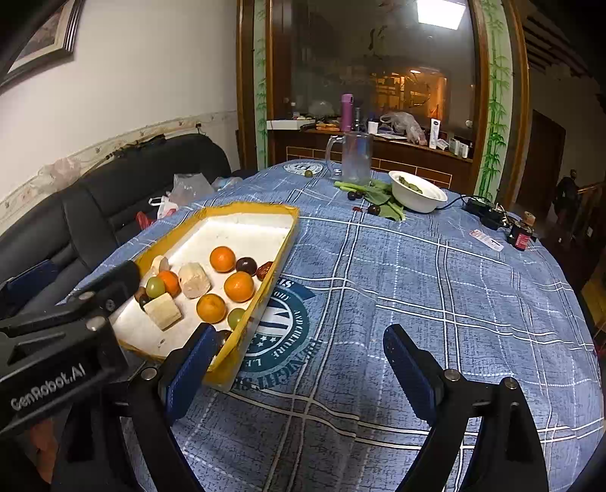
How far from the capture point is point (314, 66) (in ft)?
3.613

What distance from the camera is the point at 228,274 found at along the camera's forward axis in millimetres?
301

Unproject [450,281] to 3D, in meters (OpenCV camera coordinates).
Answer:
(0.224, 0.030, 0.292)

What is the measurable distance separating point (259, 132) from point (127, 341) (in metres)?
1.646

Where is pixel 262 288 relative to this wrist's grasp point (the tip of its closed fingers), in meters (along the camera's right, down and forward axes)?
(-0.036, -0.011, 0.085)

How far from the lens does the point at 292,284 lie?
290 millimetres

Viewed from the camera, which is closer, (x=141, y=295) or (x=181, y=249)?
(x=141, y=295)

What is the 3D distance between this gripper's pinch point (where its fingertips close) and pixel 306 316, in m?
0.121

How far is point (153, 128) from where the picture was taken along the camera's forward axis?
1008 millimetres

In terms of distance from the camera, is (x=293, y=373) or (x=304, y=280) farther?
(x=304, y=280)

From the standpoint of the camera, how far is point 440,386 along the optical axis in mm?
61

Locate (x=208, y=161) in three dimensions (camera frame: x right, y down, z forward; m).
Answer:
(-0.541, -0.593, 1.220)

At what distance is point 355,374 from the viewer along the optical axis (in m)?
0.181

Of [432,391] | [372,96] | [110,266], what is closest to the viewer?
[432,391]

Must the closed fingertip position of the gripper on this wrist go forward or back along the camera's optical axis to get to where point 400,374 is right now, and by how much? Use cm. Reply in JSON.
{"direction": "back", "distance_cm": 4.7}

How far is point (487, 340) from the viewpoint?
0.198 metres

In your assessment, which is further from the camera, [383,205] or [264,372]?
[383,205]

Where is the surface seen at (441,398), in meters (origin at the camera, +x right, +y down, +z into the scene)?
(0.048, 0.046, 0.057)

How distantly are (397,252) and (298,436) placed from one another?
0.967 ft

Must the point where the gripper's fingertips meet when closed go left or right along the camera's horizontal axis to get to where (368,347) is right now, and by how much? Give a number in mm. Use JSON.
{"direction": "right", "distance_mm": 67}

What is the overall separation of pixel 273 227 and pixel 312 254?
9.8cm

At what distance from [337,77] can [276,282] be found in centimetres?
143.2

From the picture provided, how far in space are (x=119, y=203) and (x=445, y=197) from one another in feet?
3.929

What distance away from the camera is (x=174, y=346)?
8.02 inches

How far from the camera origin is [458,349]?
7.77 inches

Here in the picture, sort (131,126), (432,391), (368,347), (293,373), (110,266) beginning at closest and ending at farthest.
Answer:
(432,391)
(293,373)
(368,347)
(110,266)
(131,126)

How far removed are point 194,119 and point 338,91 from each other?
96.4cm
